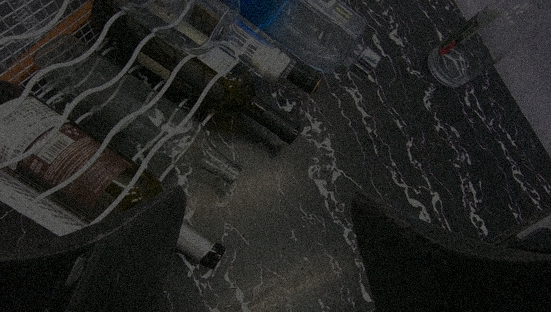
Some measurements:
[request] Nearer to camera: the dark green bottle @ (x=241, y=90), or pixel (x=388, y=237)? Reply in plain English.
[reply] The nearer to the camera, of the dark green bottle @ (x=241, y=90) and pixel (x=388, y=237), is pixel (x=388, y=237).
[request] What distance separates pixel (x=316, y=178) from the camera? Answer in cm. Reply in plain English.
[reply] The camera sees pixel (x=316, y=178) at a depth of 41.8 centimetres.
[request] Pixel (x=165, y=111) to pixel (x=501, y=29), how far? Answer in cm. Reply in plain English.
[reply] The segment joining pixel (x=165, y=111) and pixel (x=501, y=29) has a length of 53.4 centimetres.
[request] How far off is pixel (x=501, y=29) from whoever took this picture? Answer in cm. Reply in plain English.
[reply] Pixel (x=501, y=29) lies at roughly 44.9 centimetres from the camera.
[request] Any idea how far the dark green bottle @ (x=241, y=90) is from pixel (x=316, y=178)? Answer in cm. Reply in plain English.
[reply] The dark green bottle @ (x=241, y=90) and pixel (x=316, y=178) are 16.7 centimetres apart.
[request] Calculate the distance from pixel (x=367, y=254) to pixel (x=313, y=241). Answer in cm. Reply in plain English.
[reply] The Euclidean distance from pixel (x=367, y=254) to pixel (x=313, y=241) measures 27.4 centimetres.
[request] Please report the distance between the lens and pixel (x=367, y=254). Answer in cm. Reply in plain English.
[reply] Pixel (x=367, y=254) is at a depth of 12.4 centimetres.
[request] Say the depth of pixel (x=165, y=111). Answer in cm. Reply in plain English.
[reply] Pixel (x=165, y=111) appears at a camera distance of 32.5 centimetres.
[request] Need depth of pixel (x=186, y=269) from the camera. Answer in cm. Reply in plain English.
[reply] The distance from the camera to pixel (x=186, y=269) is 33.4 centimetres.
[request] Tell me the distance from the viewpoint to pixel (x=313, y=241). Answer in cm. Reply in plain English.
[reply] Judging by eye, pixel (x=313, y=241) is 38.7 centimetres from the camera.
